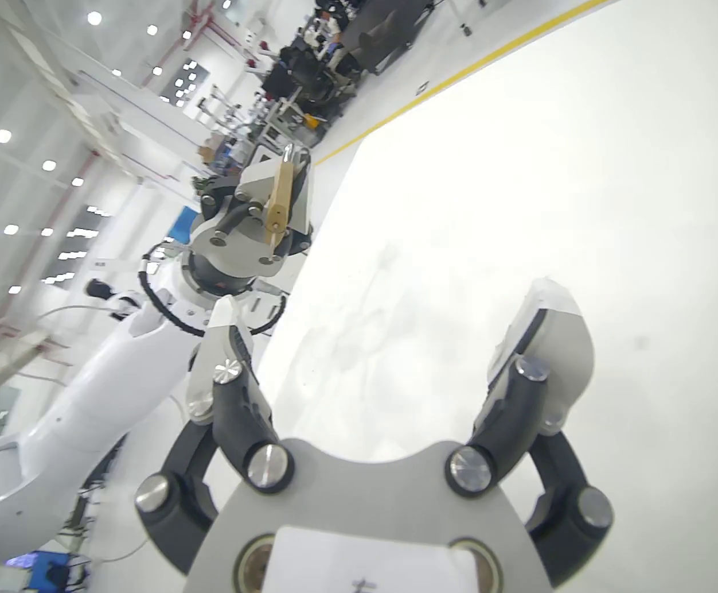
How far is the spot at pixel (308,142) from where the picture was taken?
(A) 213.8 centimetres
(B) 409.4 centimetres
B
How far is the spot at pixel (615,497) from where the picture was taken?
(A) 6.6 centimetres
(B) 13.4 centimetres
B
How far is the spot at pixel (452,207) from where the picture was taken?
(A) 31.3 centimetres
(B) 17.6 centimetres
A
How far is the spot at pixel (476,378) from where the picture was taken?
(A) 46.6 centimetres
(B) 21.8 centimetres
B
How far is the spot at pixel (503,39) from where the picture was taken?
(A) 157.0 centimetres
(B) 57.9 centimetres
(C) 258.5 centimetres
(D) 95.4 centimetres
A
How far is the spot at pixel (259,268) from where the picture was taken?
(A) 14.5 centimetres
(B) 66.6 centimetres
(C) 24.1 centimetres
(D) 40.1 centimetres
C
